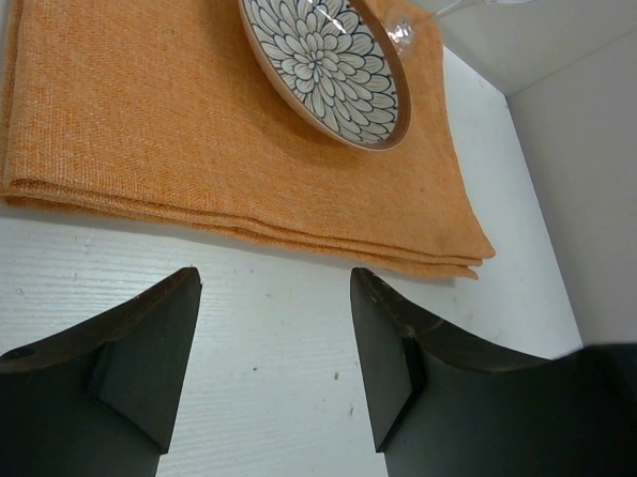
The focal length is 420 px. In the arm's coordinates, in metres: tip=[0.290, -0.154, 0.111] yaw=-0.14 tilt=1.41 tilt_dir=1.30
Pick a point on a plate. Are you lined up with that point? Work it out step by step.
Plate: at (327, 54)
Spot straight below the gripper: (160, 333)
Offset right in the picture: about 0.114 m
Offset up in the picture: about 0.280 m
Picture right, in the arm's axes = (cos(yaw), sin(yaw)) = (cos(-0.14), sin(-0.14)) = (0.990, -0.140)
Picture up, in the arm's axes = (-sin(yaw), cos(yaw)) = (0.140, 0.990)
Move = offset right * picture right + offset up * picture up = 0.114 * (0.990, -0.140) + 0.280 * (0.140, 0.990) = (0.152, 0.261) m
Goal = tip + move = (0.290, -0.154) + (0.152, 0.261) = (0.442, 0.107) m
Distance to move = sqrt(0.152^2 + 0.261^2) = 0.302 m
Lined up (within 0.02 m)? 0.302 >= 0.02, so no
